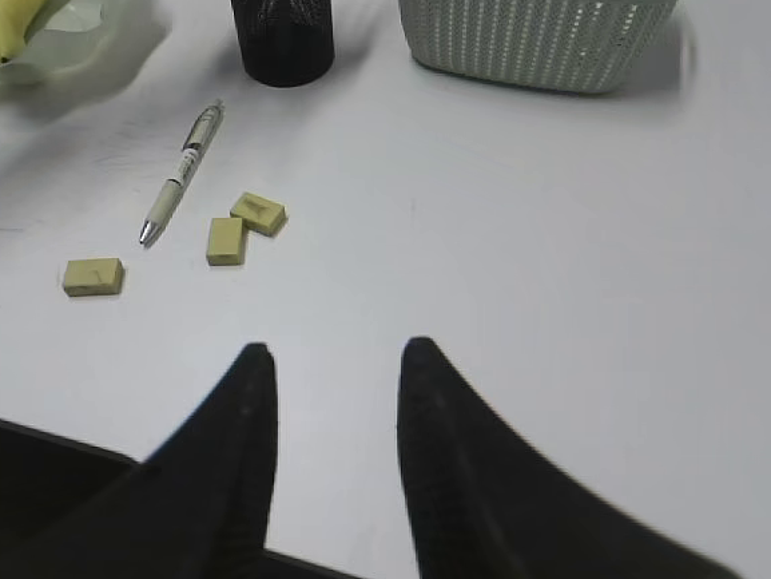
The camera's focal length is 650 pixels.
The breadth of the erasers is about 2.2 cm.
The range from the camera to the pen holder is 46.8 cm.
In this image, the depth of the basket is roughly 43.6 cm.
From the viewpoint of this photo, the erasers are 39.8 cm away.
In the real scene, the erasers at pixel (226, 241) and the pen holder at pixel (279, 22) are separated by 17.4 cm, point to point.
